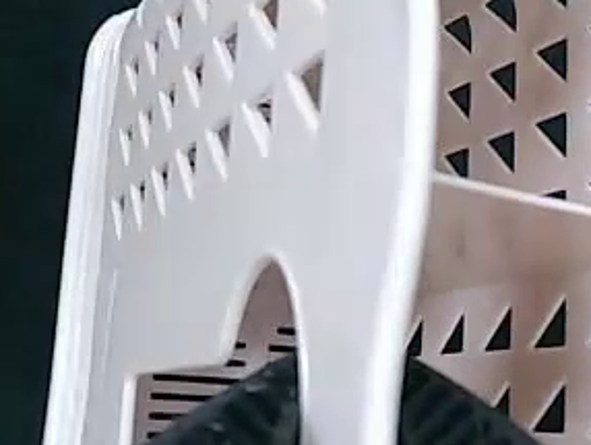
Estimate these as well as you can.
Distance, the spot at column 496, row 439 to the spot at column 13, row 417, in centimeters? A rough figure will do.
17
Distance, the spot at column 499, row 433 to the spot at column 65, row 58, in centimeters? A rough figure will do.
19
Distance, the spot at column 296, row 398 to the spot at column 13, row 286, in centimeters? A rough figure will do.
15
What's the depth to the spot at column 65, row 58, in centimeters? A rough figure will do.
26
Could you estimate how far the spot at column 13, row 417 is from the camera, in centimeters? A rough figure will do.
25
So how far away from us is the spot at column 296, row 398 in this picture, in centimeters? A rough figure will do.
12
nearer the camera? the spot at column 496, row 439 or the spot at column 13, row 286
spot at column 496, row 439
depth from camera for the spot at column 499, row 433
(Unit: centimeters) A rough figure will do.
11
